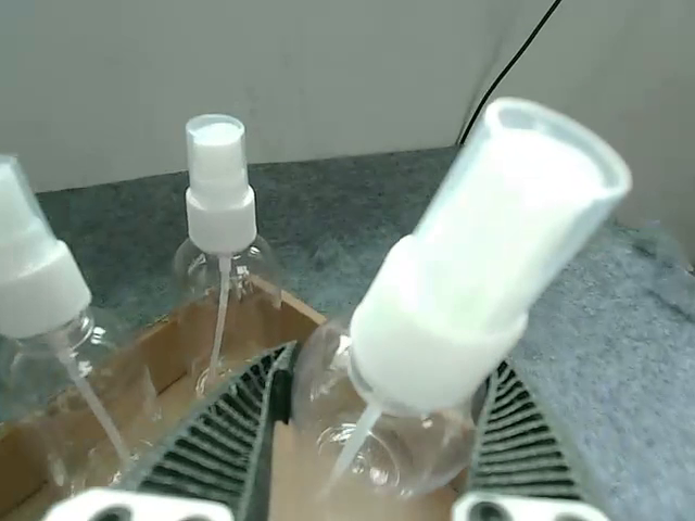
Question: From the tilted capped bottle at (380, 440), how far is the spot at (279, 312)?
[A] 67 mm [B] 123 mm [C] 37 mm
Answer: B

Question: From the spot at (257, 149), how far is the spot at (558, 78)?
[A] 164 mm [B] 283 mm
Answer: B

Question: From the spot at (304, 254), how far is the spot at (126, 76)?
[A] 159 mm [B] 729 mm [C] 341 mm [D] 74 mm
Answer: A

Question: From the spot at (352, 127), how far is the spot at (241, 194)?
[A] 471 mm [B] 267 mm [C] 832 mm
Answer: B

